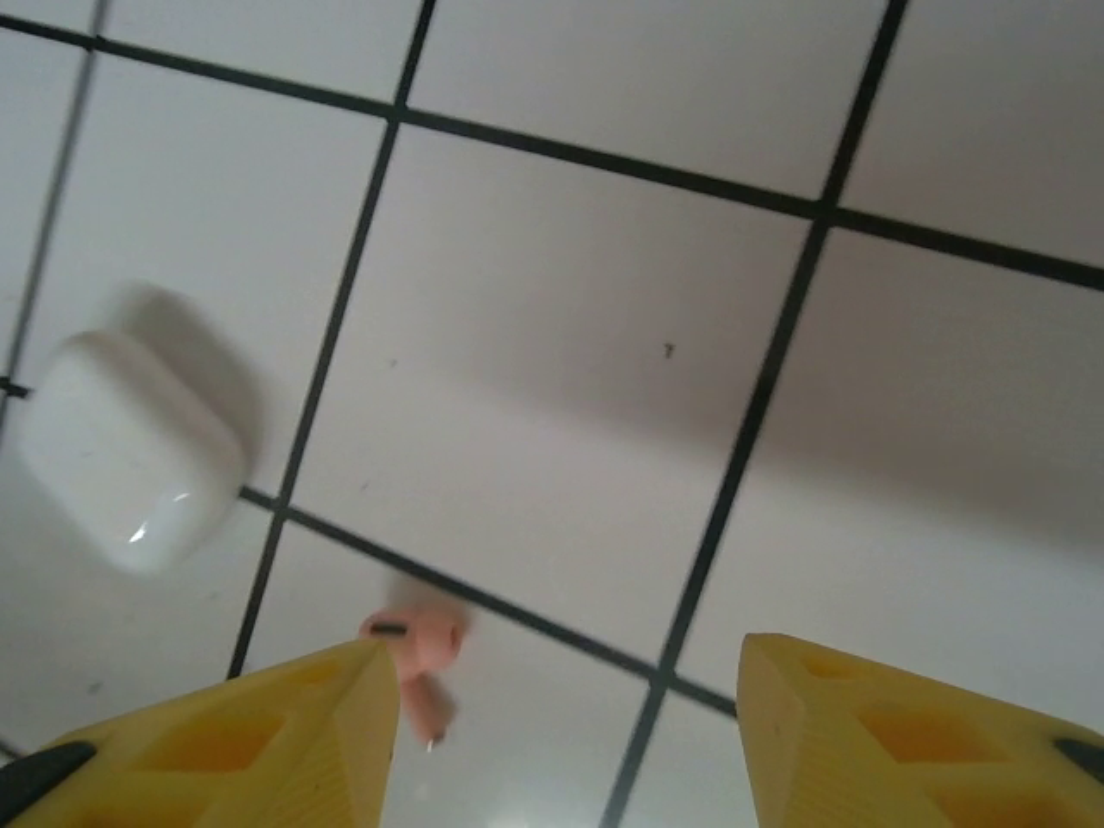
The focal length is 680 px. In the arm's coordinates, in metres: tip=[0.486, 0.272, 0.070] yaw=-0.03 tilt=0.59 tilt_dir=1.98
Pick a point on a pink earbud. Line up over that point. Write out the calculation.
Pink earbud: at (423, 639)
Going straight down, the gripper lands at: (634, 598)
Offset right in the image ≈ -0.046 m
Offset up in the image ≈ -0.009 m
Image right, in the arm's axes = (cos(yaw), sin(yaw)) = (cos(-0.03), sin(-0.03)) = (1.000, -0.030)
Image up, in the arm's axes = (-sin(yaw), cos(yaw)) = (0.030, 1.000)
Move = offset right × image right + offset up × image up = -0.046 × (1.000, -0.030) + (-0.009) × (0.030, 1.000) = (-0.046, -0.008) m
Goal = tip + move = (0.486, 0.272) + (-0.046, -0.008) = (0.440, 0.264) m
Length of the move = √((-0.046)² + (-0.008)²) = 0.047 m
Lined up before the move (within 0.02 m)? 0.047 ≥ 0.02, so no
